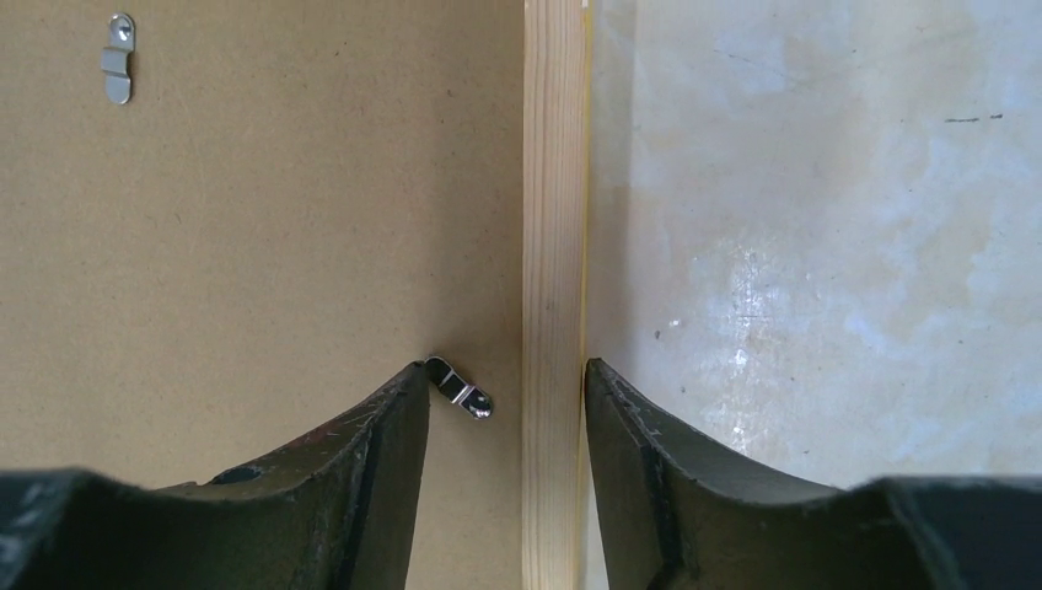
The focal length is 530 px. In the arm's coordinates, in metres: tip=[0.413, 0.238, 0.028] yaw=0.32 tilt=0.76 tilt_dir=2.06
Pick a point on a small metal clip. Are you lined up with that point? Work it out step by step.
Small metal clip: pixel (457, 390)
Where the gripper would land if it went straight down: (509, 368)
Offset right in the picture ≈ -0.015 m
Offset up in the picture ≈ -0.007 m
Picture right, in the arm's axes = (cos(yaw), sin(yaw)) = (cos(0.32), sin(0.32)) = (0.949, 0.315)
Picture up, in the arm's axes = (-sin(yaw), cos(yaw)) = (-0.315, 0.949)
Move = offset right · picture right + offset up · picture up = -0.015 · (0.949, 0.315) + (-0.007) · (-0.315, 0.949) = (-0.012, -0.011) m
New position = tip + move = (0.413, 0.238) + (-0.012, -0.011) = (0.401, 0.227) m
Distance to move = √((-0.012)² + (-0.011)²) = 0.016 m
Lined up (within 0.02 m)? 0.016 < 0.02, so yes
